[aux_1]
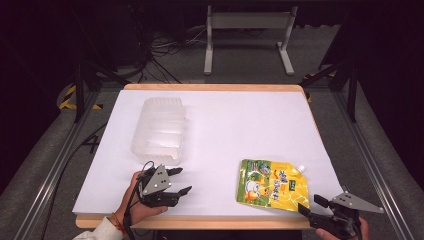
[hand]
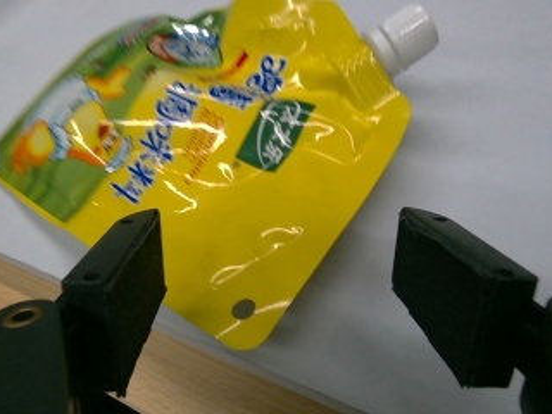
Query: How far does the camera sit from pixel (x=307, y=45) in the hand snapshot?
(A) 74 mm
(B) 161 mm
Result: (B) 161 mm
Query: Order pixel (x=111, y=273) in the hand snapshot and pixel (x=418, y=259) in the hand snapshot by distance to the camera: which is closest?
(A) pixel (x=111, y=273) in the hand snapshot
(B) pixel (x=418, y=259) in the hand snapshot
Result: (A) pixel (x=111, y=273) in the hand snapshot
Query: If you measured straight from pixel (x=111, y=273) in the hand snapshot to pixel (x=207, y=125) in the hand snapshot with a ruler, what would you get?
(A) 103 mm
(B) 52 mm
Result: (A) 103 mm
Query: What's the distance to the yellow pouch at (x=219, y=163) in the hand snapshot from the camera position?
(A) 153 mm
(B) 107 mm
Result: (A) 153 mm
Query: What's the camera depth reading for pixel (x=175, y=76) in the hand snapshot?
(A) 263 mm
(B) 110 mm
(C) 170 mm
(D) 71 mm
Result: (C) 170 mm
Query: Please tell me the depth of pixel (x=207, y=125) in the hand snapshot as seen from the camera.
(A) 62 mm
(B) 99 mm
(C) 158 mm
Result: (C) 158 mm
